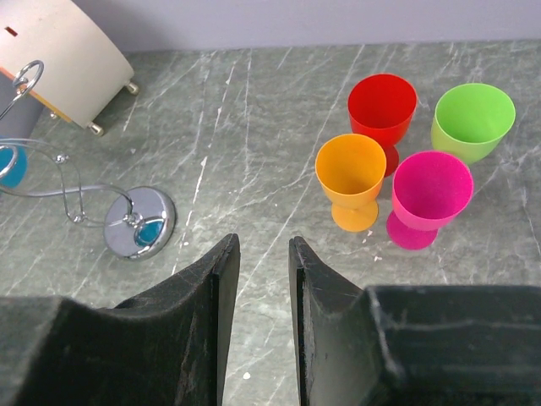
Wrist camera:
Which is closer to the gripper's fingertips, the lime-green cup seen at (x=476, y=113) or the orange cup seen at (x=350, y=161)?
the orange cup
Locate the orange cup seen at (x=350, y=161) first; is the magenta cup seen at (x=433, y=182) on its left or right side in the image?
right
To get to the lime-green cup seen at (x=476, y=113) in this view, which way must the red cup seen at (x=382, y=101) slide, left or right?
right
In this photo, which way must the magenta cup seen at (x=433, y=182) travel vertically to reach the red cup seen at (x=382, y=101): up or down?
up
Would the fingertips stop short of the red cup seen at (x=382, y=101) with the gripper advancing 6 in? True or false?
true
